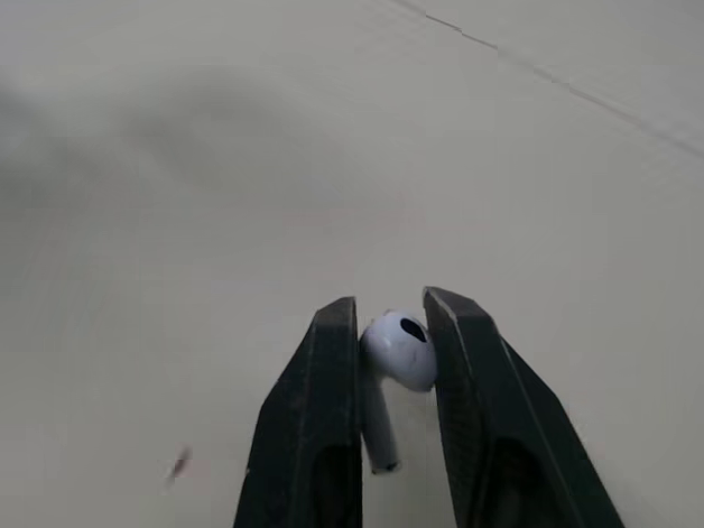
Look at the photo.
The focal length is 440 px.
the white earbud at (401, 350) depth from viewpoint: 8 cm
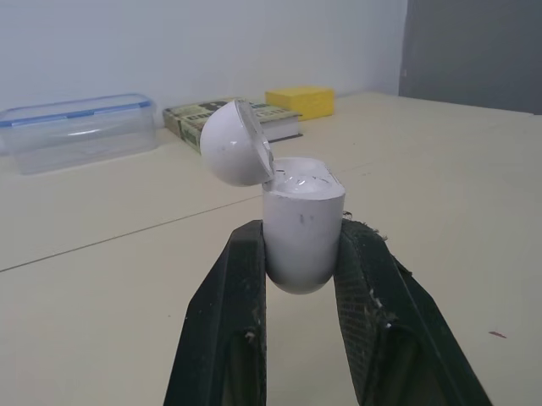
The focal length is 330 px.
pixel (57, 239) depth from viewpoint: 28 cm
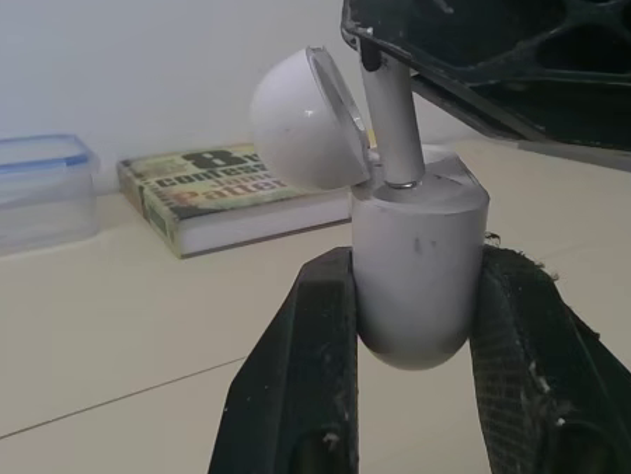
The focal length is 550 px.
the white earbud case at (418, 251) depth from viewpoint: 8 cm
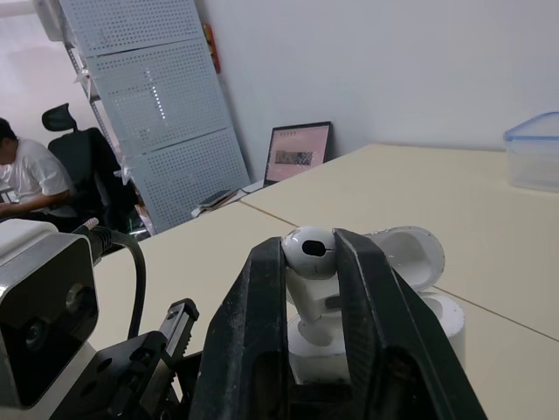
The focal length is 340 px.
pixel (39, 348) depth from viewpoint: 10 cm
